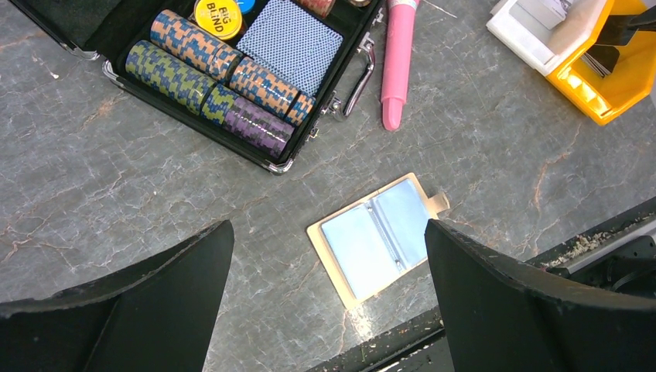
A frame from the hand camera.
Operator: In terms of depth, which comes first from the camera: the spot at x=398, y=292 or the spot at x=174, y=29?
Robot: The spot at x=174, y=29
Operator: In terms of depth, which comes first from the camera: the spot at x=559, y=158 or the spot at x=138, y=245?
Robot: The spot at x=138, y=245
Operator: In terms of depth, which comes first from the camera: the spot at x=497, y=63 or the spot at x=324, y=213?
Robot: The spot at x=324, y=213
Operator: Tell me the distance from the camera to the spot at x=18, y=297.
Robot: 30.1 cm
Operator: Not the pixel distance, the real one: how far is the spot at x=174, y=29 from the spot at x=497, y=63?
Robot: 44.7 cm
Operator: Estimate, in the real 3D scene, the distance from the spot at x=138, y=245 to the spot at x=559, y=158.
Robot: 57.8 cm
